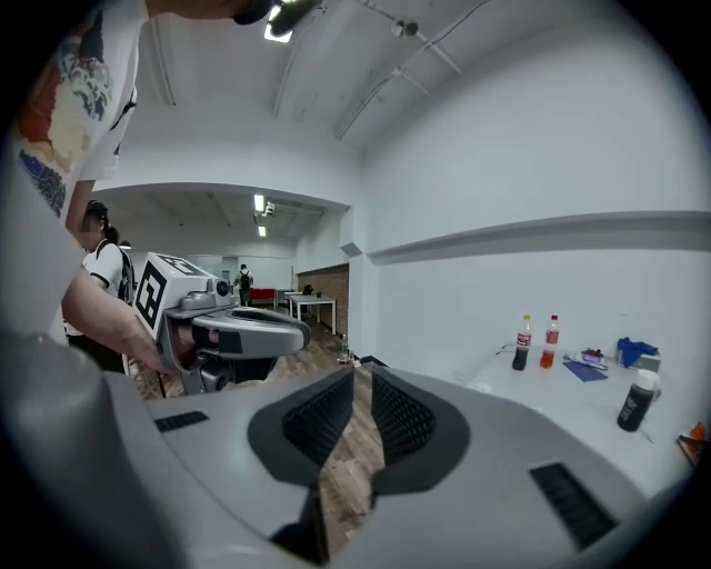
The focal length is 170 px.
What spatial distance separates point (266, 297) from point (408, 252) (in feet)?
18.36

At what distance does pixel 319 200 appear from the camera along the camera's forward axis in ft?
7.08

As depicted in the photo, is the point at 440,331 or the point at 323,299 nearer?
the point at 440,331

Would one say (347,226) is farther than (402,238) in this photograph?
Yes

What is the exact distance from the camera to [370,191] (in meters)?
2.18

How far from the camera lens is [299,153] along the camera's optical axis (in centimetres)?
187.9

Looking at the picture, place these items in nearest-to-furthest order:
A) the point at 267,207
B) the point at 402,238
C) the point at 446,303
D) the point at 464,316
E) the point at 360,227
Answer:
the point at 464,316, the point at 446,303, the point at 402,238, the point at 360,227, the point at 267,207

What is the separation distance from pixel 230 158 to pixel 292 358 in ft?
9.62

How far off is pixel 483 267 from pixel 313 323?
4.25 metres

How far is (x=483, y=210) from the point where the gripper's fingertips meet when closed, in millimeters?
1395

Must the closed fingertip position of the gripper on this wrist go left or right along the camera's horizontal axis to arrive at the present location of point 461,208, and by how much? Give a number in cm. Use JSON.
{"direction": "right", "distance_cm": 82.6}

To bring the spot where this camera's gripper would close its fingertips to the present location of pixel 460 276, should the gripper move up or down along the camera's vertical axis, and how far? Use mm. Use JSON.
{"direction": "up", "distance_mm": 135}

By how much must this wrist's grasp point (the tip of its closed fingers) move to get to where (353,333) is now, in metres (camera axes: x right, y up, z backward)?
(-0.044, -0.698, -2.458)

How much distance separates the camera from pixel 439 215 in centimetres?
131.3

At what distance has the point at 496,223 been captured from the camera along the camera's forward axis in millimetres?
915

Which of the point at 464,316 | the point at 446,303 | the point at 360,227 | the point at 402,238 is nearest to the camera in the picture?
the point at 464,316

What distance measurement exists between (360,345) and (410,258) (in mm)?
1427

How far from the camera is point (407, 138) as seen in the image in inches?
60.09

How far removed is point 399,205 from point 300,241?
16.964 feet

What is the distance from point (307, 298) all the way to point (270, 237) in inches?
131.96

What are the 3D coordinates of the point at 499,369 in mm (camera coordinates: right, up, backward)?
(663, -391, -600)

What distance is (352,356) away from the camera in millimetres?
2538

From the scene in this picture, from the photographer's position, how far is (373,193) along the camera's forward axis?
6.953ft

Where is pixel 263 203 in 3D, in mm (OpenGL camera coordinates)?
(-2254, 1980, -3545)

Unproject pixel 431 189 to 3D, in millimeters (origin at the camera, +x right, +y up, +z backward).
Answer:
(685, 887, -1358)

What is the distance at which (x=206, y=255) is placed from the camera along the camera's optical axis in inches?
185.73
